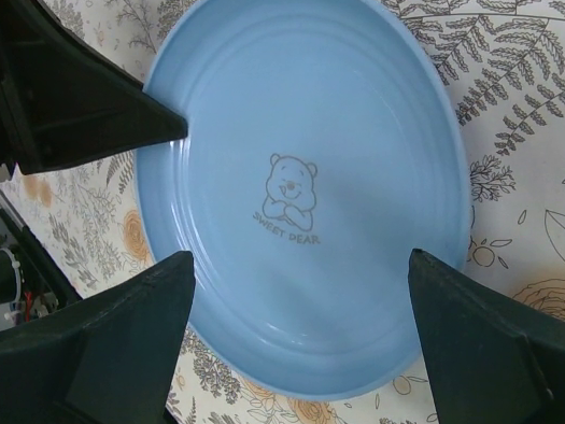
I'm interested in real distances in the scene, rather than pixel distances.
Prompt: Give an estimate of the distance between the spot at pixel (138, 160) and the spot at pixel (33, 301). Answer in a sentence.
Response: A straight line from the spot at pixel (138, 160) to the spot at pixel (33, 301) would be 0.341 m long.

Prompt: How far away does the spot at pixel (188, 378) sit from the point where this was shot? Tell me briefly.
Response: The spot at pixel (188, 378) sits 0.315 m from the camera.

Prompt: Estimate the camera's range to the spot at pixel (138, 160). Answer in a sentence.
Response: In this image, the depth of the spot at pixel (138, 160) is roughly 0.256 m.

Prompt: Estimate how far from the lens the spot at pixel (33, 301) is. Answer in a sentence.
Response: The camera depth at the spot at pixel (33, 301) is 0.498 m.

